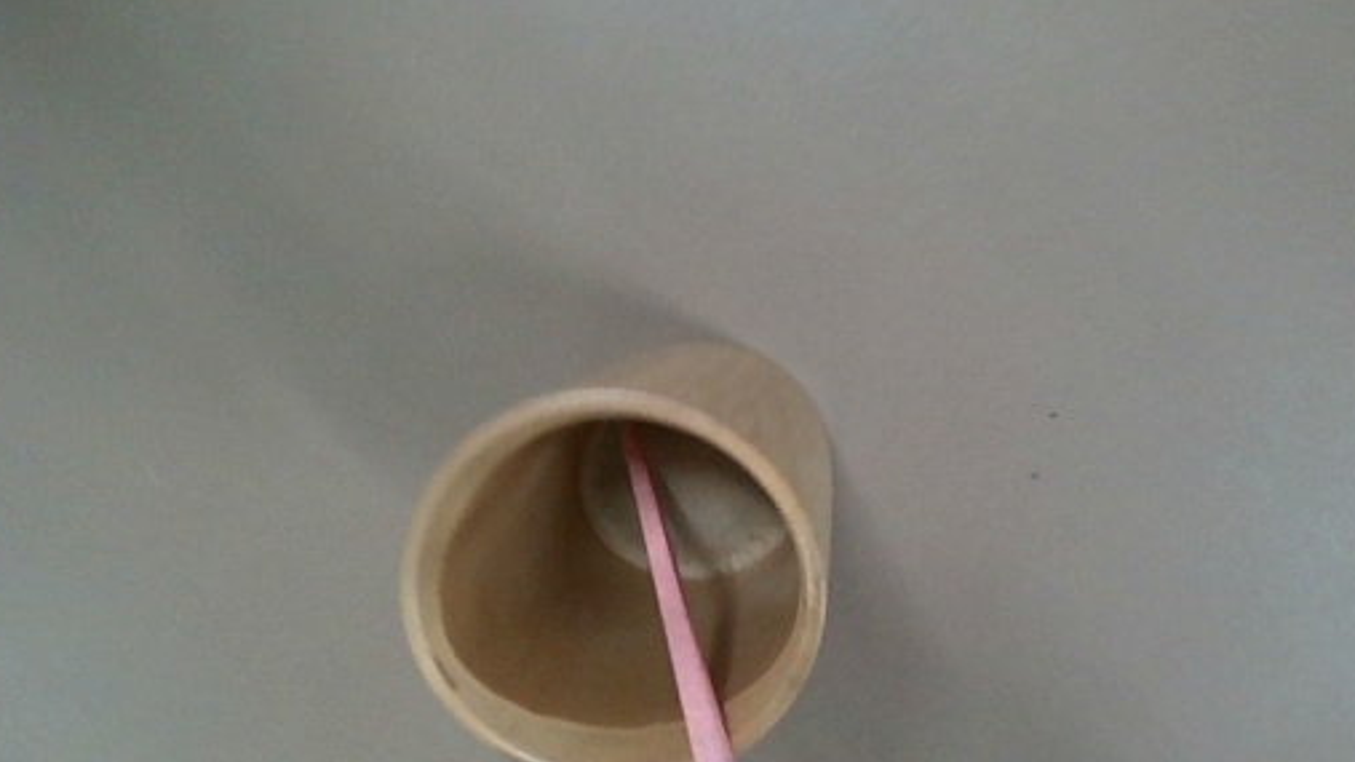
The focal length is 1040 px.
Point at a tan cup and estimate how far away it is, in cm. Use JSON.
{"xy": [527, 597], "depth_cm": 25.3}
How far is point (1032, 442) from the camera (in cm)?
31.3
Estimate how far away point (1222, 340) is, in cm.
30.3
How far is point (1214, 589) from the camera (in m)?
0.319
